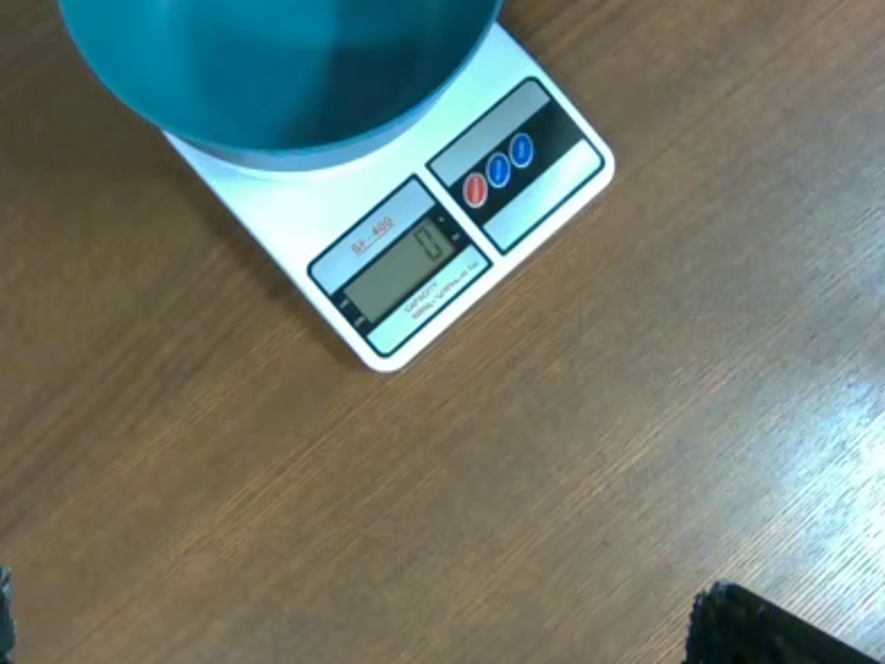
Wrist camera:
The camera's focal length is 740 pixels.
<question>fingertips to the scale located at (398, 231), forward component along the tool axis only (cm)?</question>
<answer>About 25.6 cm</answer>
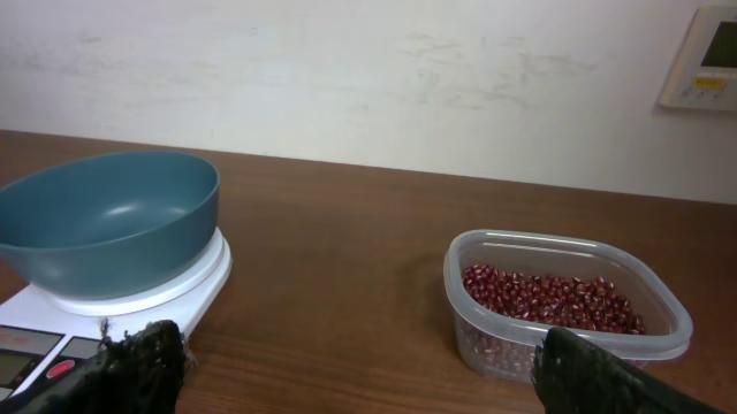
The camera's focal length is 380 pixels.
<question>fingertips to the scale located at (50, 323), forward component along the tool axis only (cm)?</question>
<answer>About 14.5 cm</answer>
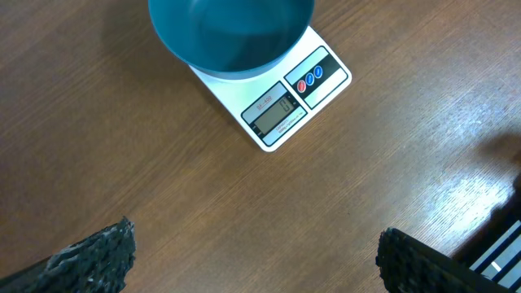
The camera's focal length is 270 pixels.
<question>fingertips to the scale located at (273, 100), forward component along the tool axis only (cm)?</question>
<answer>About 25.6 cm</answer>
